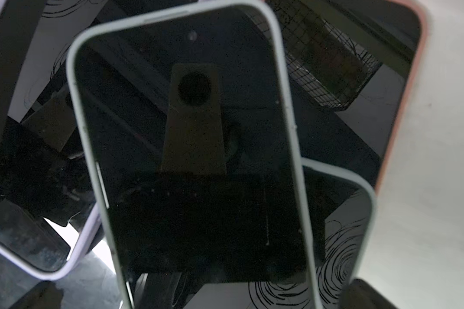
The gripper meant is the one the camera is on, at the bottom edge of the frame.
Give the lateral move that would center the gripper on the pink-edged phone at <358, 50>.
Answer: 2.6 inches to the right
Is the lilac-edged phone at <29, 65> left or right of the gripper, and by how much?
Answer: 2.9 inches to the left
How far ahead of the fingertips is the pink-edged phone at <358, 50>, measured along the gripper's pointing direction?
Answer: 2.5 inches
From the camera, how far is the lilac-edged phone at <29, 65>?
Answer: 4.8 inches
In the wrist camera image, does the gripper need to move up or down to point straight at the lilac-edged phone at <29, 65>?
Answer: up
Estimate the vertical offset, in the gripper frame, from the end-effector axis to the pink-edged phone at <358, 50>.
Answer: 2.4 inches up
